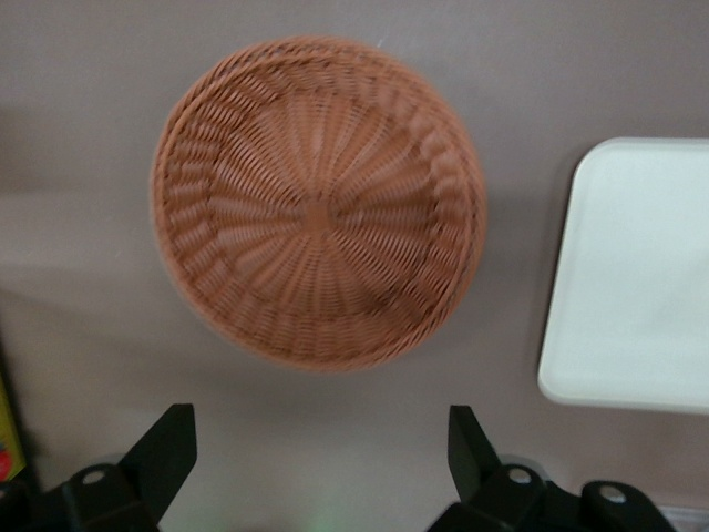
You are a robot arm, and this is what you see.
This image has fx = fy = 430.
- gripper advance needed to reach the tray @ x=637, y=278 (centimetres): 25.1
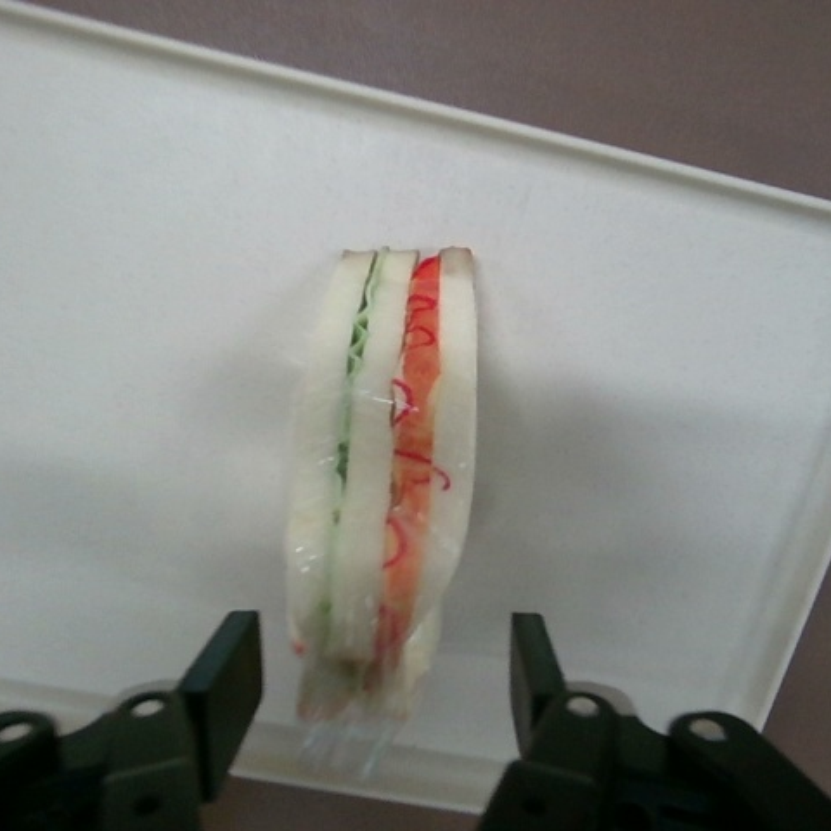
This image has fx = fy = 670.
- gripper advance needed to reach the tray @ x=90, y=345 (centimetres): 8.9
